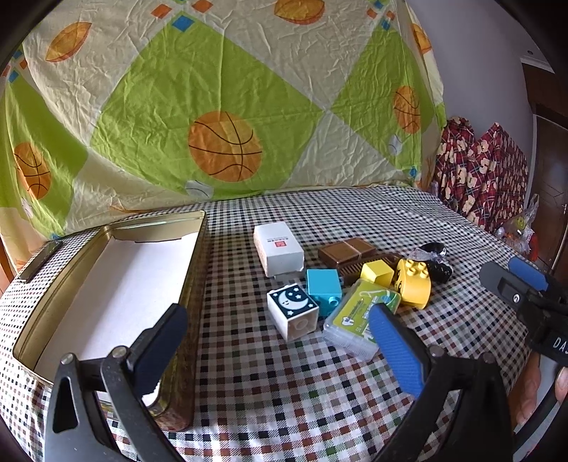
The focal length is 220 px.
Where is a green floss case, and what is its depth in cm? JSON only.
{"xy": [355, 320], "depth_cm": 16.5}
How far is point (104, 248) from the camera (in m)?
0.28
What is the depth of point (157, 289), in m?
0.23
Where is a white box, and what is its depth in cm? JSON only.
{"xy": [279, 253], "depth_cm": 21.7}
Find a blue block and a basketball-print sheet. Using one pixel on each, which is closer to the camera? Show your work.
Blue block: at (324, 286), depth ≈ 19.8 cm
Basketball-print sheet: at (227, 107), depth ≈ 36.9 cm
Compare the depths: 19.8 < 36.9
Closer to the camera: blue block
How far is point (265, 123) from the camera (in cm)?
41.1
